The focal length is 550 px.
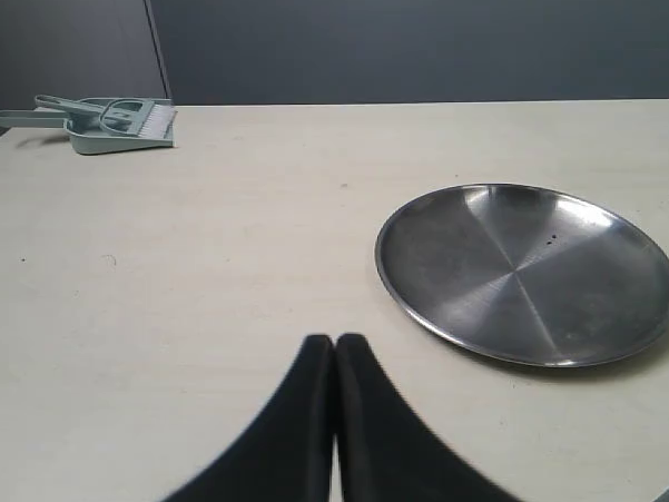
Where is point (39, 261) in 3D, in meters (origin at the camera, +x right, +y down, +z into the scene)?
(-0.230, 0.008, 0.429)

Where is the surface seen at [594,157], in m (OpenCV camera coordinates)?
(0.249, -0.090, 0.530)

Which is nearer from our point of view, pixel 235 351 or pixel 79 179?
pixel 235 351

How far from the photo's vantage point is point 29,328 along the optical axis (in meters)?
0.369

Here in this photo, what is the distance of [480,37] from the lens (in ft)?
2.895

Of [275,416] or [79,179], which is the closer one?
[275,416]

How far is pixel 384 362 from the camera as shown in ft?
1.100

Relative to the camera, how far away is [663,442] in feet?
0.939

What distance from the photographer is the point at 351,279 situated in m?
0.397

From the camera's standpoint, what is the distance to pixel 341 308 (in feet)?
1.225

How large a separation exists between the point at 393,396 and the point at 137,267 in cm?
36.5

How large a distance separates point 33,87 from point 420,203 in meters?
0.892

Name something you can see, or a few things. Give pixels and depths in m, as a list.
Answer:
- plate (525,272): 0.393 m

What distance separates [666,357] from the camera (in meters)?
0.329

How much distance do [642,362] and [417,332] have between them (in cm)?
12.9

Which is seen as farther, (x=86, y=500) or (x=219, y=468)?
(x=86, y=500)

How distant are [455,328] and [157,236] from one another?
0.826ft

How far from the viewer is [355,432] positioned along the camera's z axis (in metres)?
0.081
